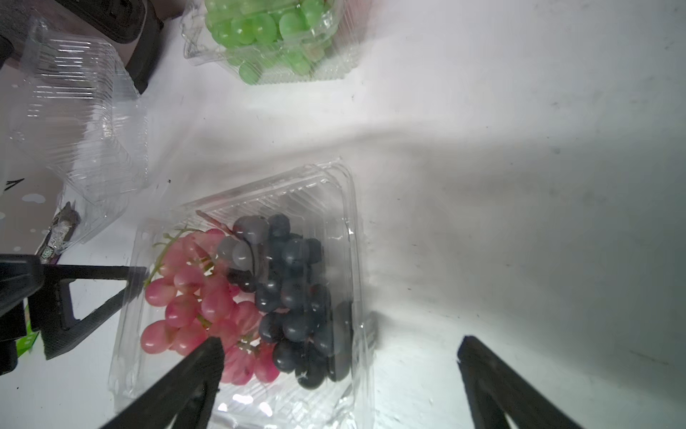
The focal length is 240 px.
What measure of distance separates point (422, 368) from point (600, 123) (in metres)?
0.167

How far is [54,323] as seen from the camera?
18.1 cm

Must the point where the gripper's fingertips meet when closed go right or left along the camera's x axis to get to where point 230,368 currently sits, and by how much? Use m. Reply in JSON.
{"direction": "left", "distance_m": 0.070}

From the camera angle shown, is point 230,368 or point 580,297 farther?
point 230,368

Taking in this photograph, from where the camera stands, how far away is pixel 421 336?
0.493ft

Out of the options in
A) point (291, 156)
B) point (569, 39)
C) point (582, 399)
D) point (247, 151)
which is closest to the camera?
point (582, 399)

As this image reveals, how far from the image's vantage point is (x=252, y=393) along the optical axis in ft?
0.618

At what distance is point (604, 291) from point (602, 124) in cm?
8.6

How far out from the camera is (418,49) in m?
0.193

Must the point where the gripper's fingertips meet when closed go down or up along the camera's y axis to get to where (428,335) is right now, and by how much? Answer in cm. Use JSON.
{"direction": "down", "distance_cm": 2.1}

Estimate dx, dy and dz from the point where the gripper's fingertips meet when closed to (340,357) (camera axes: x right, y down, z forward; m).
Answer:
(-0.001, 0.032, 0.052)

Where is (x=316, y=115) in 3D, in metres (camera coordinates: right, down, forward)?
(-0.022, -0.083, 0.222)

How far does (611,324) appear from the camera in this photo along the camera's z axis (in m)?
0.117

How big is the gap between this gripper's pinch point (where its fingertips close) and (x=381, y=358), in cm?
7.8

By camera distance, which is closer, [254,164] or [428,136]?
[428,136]

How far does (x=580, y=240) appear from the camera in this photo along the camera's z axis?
12.9 centimetres

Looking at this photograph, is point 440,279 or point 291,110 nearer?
point 440,279

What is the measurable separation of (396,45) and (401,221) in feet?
0.458

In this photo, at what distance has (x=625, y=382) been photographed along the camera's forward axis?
11.2cm

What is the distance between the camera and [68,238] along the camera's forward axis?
0.382m

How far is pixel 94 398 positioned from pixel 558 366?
0.437 metres

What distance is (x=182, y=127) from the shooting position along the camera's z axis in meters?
0.317

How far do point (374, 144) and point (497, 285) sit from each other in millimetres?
122

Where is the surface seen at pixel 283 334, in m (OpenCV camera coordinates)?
(-0.035, 0.071, 0.149)

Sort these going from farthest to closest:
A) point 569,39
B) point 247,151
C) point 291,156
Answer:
1. point 247,151
2. point 291,156
3. point 569,39

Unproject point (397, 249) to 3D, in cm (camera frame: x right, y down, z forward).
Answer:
(4.0, 2.4, 16.7)

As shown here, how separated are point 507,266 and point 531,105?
0.095 m
